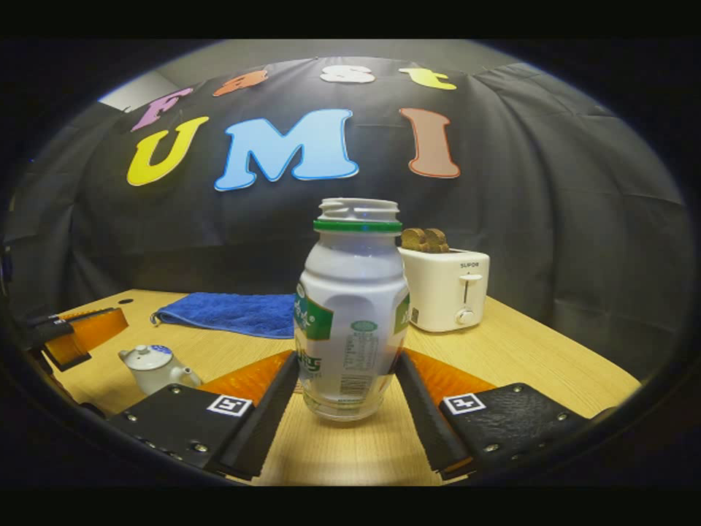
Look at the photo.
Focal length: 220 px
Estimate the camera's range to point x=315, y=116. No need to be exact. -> 16 in
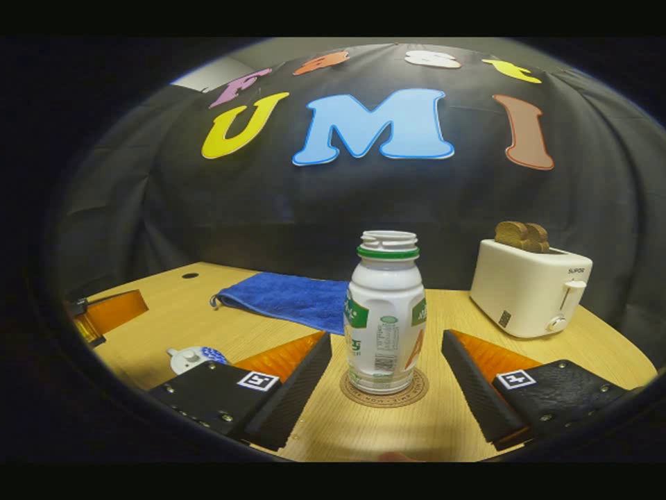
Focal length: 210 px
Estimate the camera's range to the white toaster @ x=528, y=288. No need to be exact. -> 7 in
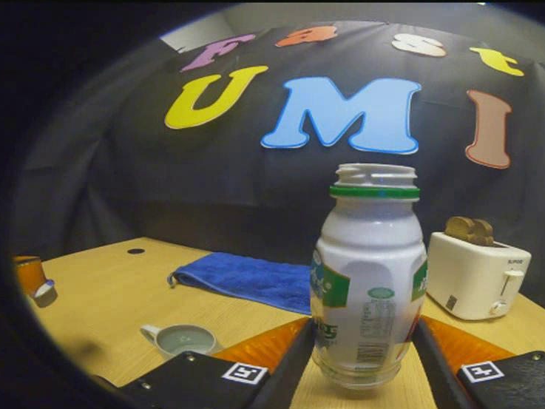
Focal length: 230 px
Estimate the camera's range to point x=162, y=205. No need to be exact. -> 26 in
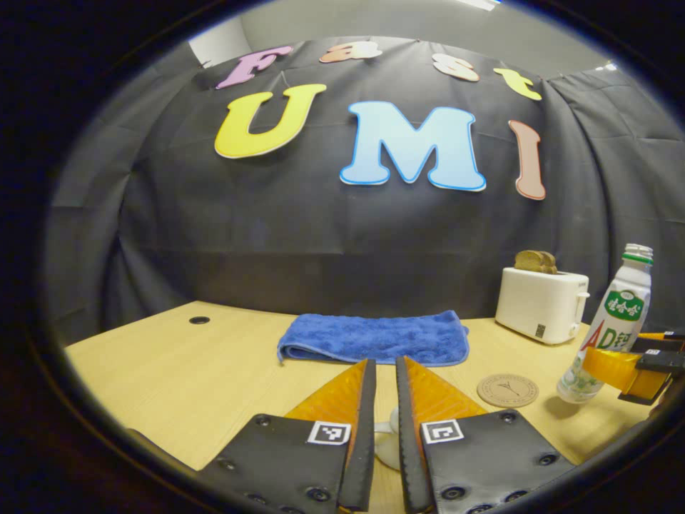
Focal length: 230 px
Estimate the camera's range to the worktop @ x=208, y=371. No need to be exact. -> 11 in
